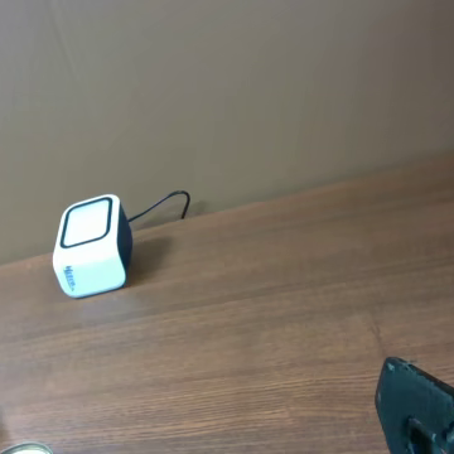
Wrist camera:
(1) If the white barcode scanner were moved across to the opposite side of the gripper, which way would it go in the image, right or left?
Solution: right
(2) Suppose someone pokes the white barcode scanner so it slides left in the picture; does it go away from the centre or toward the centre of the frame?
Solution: away from the centre
